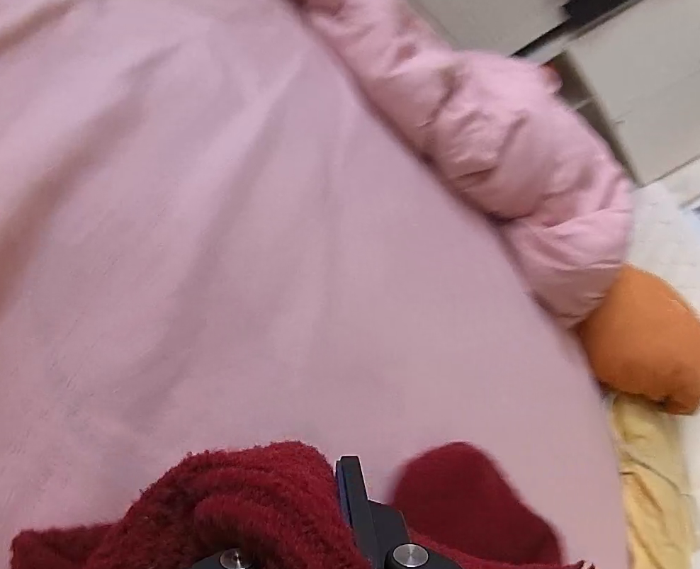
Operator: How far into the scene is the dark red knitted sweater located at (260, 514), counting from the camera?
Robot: Maybe 7.4cm.
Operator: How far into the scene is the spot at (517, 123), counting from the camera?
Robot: Maybe 54.9cm.
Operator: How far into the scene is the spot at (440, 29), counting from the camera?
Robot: Maybe 115.2cm.
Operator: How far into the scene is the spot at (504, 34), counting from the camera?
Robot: Maybe 113.9cm.
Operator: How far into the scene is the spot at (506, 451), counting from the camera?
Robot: Maybe 34.6cm.
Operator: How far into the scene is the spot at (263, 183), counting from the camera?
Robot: Maybe 27.0cm.
